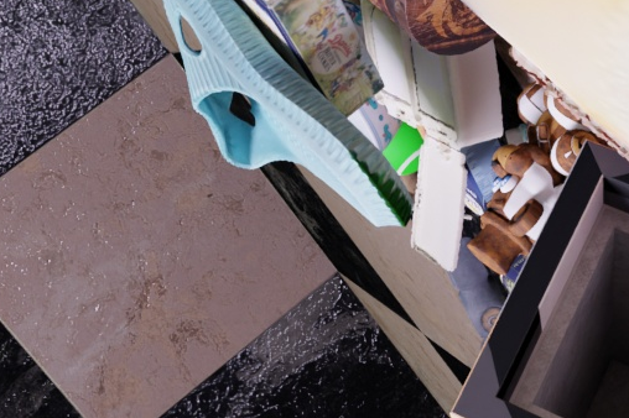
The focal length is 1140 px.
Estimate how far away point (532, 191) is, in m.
0.619
